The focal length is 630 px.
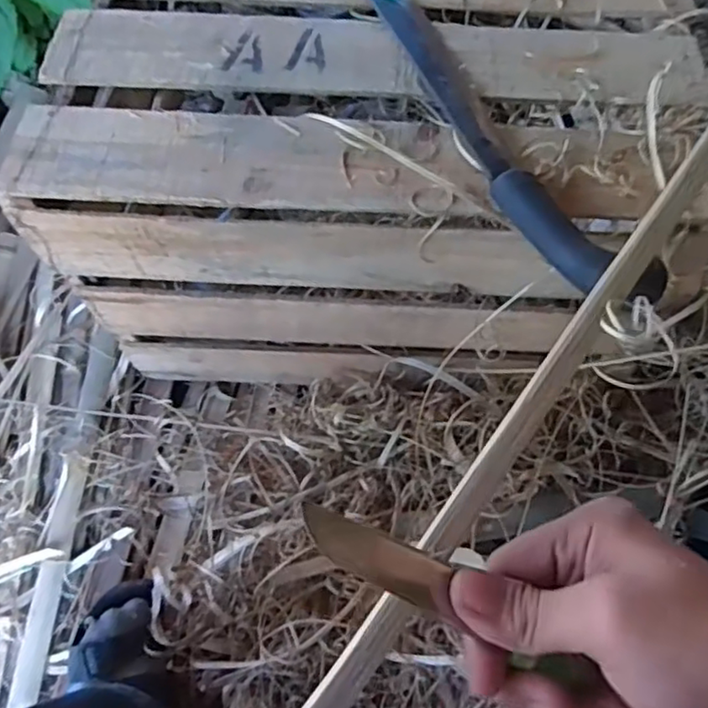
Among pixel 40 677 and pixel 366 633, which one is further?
pixel 40 677

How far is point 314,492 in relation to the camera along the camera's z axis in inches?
28.34

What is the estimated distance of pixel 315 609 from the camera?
670 mm

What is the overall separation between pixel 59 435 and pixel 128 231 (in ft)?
1.226

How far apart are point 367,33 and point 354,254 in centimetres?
21.2

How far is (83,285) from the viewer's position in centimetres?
63.7

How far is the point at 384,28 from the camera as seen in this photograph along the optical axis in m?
0.575

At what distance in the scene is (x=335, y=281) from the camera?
23.06 inches

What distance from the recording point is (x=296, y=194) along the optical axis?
20.00 inches

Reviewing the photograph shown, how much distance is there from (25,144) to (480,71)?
38.9 cm

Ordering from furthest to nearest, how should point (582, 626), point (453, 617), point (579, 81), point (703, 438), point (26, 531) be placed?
point (26, 531)
point (703, 438)
point (579, 81)
point (453, 617)
point (582, 626)

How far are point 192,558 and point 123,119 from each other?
17.88 inches

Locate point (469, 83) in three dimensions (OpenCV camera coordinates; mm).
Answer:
(101, -235, 542)

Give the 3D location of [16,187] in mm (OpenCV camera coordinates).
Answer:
(-271, -134, 518)

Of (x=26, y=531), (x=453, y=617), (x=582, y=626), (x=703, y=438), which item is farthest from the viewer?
(x=26, y=531)

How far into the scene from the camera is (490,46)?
0.565 metres

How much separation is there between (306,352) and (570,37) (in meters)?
0.430

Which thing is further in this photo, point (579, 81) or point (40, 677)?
point (40, 677)

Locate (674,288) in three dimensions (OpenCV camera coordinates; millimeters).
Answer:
(273, -56, 525)

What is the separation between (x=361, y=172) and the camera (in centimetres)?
51.0

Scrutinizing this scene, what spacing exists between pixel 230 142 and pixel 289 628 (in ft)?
1.537

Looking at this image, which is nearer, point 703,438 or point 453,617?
point 453,617

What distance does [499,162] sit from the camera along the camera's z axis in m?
0.491
